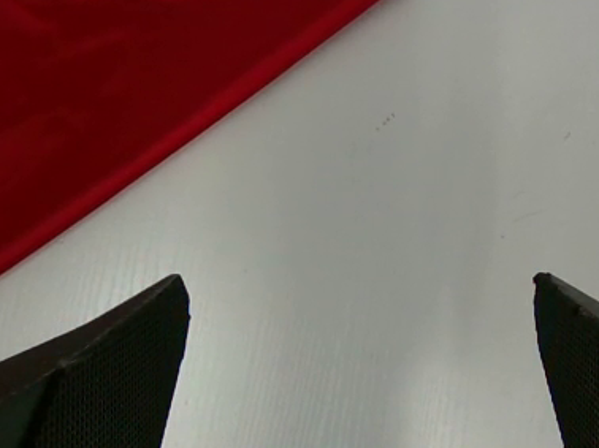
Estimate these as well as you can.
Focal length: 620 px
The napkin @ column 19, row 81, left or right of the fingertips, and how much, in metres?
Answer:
0.203 m to the left.
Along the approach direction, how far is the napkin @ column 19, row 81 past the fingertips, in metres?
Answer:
0.210 m.
